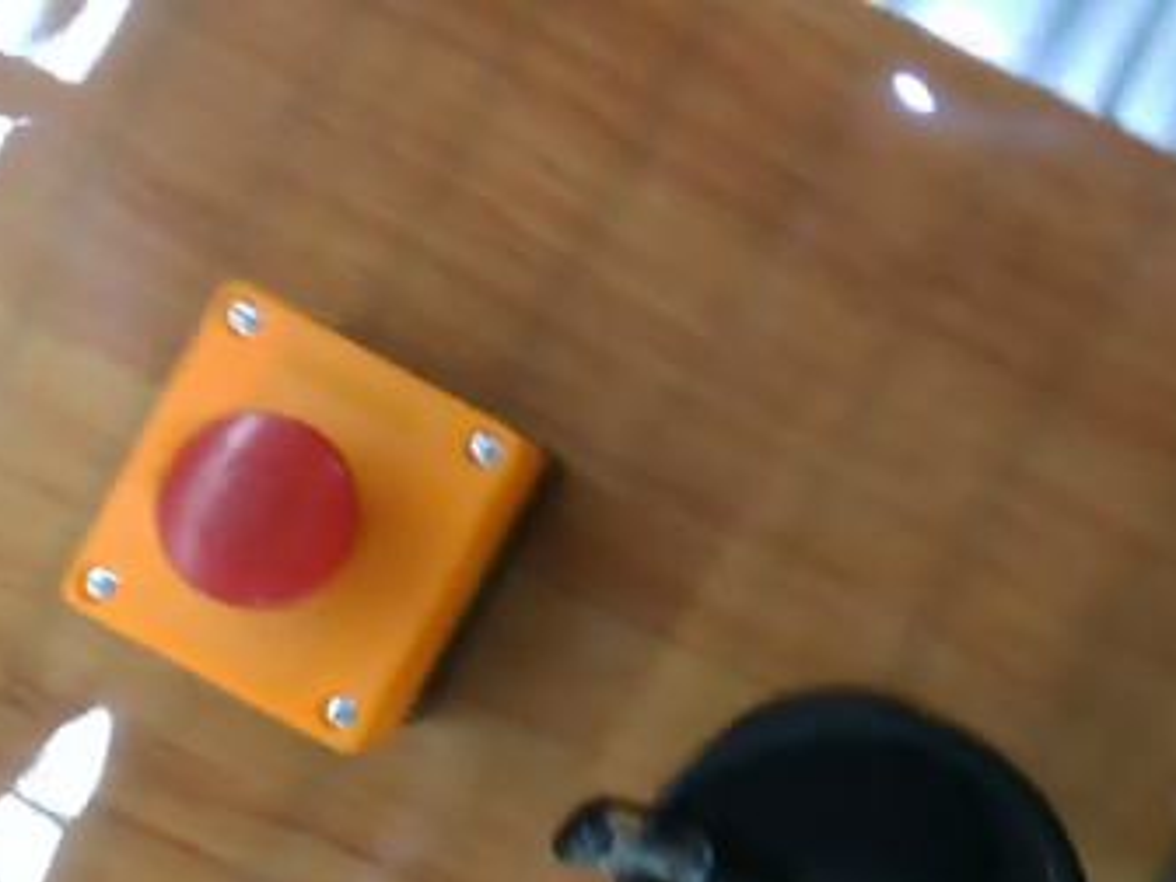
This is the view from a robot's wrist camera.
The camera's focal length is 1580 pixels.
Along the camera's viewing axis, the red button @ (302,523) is 30.8 centimetres out.
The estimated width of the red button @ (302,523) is 3.9 centimetres.
